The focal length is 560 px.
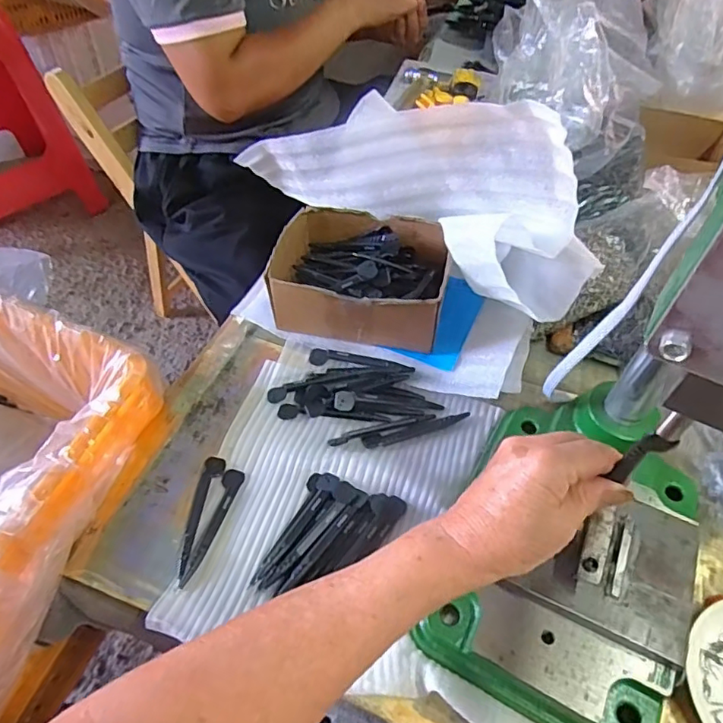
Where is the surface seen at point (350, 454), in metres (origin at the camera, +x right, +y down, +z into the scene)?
(-0.009, 0.078, 0.467)

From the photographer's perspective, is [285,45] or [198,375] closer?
[198,375]

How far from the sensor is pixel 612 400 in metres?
0.436

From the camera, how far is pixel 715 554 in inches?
16.86

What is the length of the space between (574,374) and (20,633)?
1.627 ft

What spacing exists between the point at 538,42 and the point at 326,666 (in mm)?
624

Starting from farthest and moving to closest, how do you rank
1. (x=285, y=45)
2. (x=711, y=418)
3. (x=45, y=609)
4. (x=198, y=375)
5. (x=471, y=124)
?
(x=285, y=45)
(x=198, y=375)
(x=471, y=124)
(x=45, y=609)
(x=711, y=418)

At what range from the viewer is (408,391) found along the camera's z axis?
0.507 m

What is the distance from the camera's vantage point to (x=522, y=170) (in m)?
0.468

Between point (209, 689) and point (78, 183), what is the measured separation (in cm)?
137.0

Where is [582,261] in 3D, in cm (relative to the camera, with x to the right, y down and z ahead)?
(18.9, -8.5, 47.6)

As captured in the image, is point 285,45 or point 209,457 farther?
point 285,45

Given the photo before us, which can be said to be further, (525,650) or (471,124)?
(471,124)

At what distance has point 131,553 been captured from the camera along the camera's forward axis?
1.357 ft

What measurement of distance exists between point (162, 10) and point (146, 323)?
28.82 inches

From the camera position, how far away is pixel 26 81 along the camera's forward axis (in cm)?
108.0

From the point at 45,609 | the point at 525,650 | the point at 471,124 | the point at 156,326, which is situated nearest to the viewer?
the point at 525,650

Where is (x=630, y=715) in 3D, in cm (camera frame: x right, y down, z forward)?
(16.6, 21.8, 34.3)

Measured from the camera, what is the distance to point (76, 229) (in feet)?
4.492

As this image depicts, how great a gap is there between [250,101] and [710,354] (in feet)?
2.157

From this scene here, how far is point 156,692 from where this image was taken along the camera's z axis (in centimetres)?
24.3

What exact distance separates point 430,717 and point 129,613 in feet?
0.711

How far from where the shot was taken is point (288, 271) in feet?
1.804
